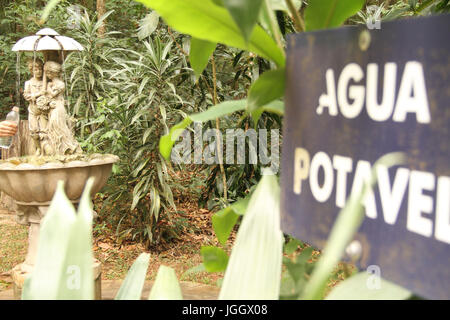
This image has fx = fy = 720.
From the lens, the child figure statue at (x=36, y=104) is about 382 cm away.
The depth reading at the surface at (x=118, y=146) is 412 cm.
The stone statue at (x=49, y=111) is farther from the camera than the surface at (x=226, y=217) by 236 cm.
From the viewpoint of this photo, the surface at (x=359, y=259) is 131 cm away.
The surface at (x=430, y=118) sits 126 cm from the camera.
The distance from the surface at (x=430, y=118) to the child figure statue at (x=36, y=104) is 291 cm.
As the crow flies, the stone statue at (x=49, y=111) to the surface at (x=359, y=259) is 284 cm.
